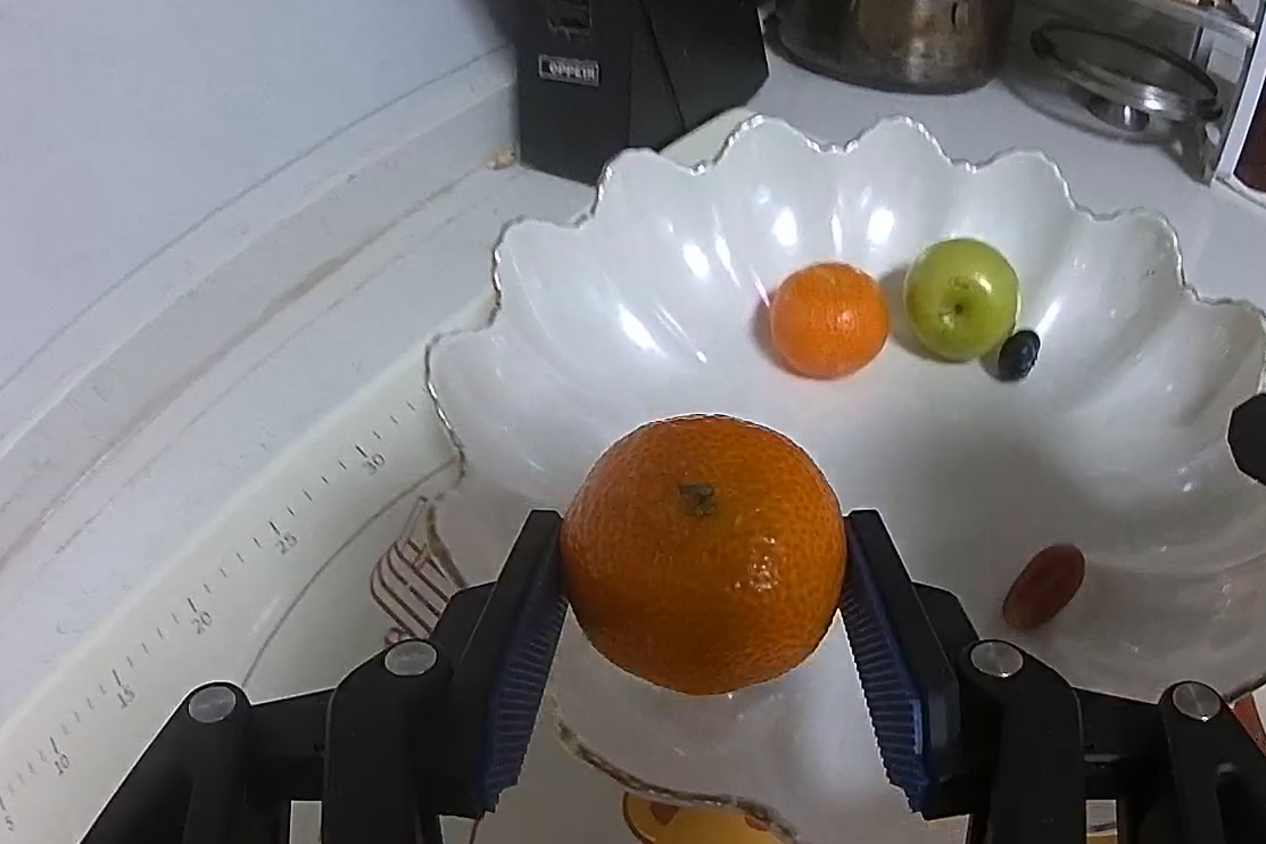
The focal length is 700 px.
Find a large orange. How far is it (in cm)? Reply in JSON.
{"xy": [705, 567], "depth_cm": 9.1}
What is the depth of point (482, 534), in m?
0.166
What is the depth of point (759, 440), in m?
0.107
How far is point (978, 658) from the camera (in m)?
0.073
